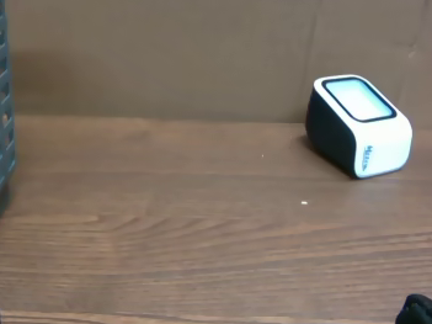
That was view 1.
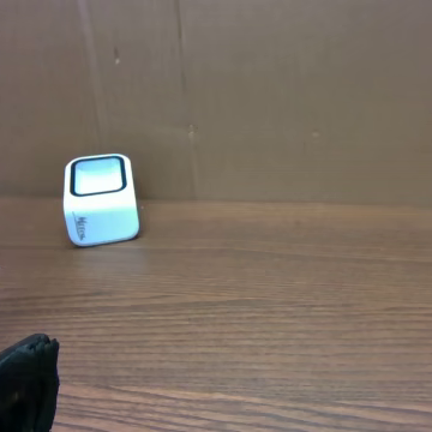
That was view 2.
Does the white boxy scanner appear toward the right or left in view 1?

Right.

